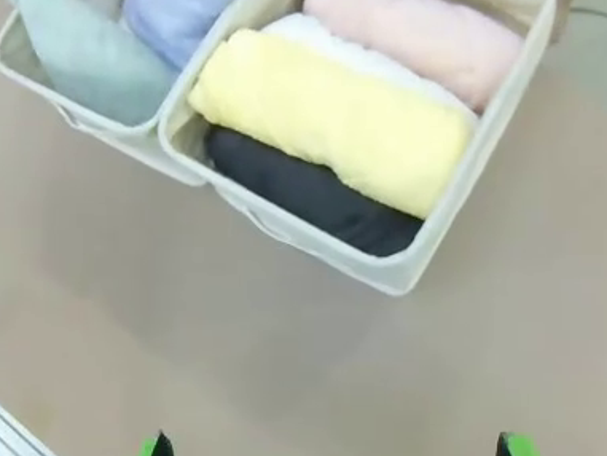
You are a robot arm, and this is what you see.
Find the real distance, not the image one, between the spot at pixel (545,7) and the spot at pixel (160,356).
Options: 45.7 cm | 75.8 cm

45.7 cm

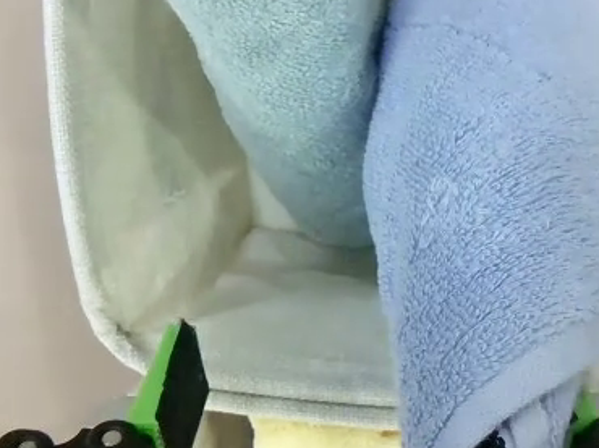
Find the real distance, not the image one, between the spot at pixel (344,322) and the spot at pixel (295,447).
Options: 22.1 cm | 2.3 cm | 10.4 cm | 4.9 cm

4.9 cm

